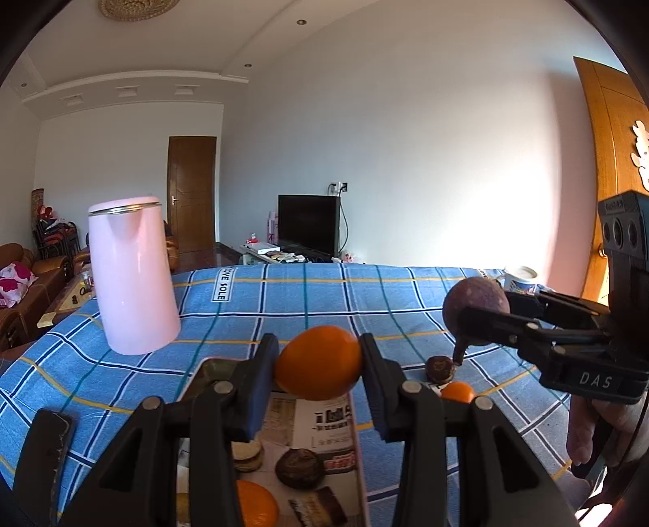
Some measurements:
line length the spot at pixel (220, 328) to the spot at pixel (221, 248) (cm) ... 418.9
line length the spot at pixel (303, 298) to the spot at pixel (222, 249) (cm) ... 404.2
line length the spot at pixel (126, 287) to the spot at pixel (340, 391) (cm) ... 30.9
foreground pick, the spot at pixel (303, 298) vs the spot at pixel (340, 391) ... spot at pixel (340, 391)
